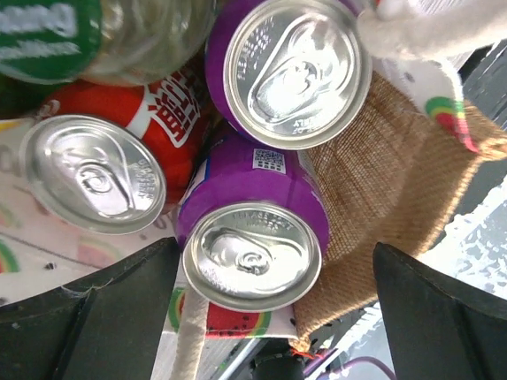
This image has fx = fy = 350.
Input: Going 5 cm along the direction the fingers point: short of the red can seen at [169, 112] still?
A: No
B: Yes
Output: A
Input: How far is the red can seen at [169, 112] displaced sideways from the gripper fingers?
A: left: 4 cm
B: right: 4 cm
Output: A
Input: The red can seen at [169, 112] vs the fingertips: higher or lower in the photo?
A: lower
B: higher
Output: B
